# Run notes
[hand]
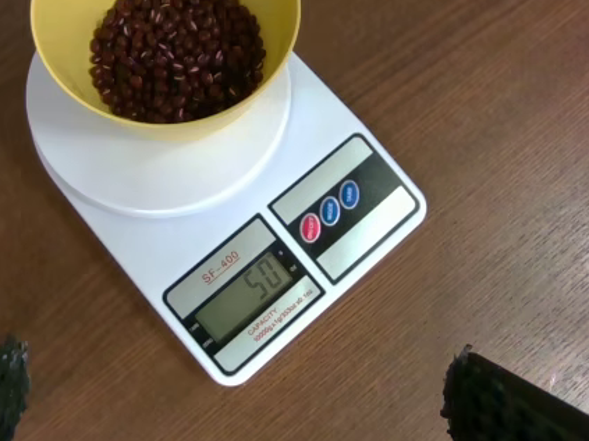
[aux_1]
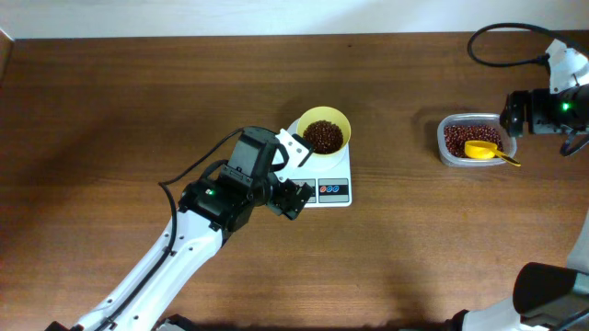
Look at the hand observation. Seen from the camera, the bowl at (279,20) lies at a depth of 219 millimeters.
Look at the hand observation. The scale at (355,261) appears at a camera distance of 250 millimeters.
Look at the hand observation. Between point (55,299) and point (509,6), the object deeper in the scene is point (509,6).
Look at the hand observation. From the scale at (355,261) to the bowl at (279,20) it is 130 millimeters.
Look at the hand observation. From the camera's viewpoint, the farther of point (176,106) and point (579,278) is point (579,278).
